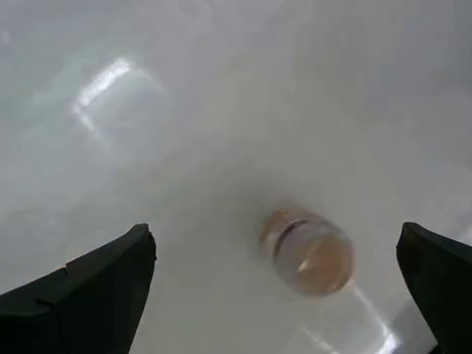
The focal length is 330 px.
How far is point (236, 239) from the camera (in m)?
0.21
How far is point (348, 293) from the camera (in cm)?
23.1
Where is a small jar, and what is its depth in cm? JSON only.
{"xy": [318, 252], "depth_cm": 16.9}
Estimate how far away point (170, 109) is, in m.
0.19
